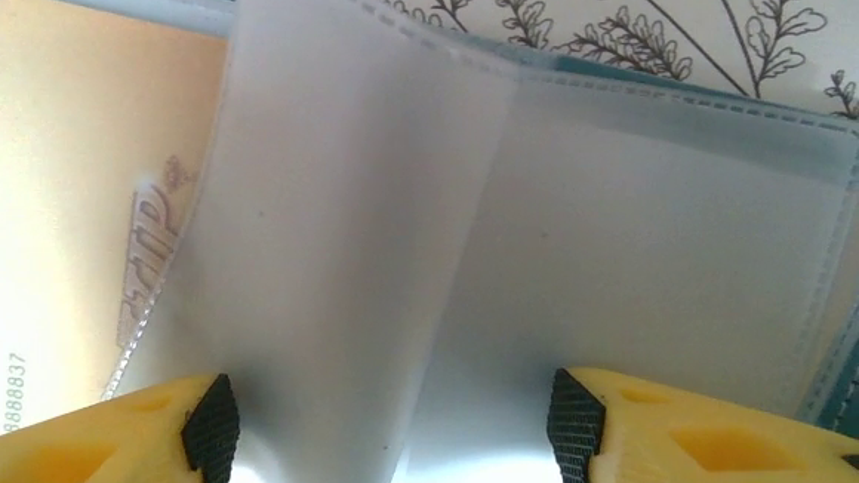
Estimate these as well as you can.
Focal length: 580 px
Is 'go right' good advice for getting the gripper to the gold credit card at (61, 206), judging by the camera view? no
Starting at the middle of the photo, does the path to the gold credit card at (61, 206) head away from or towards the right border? away from
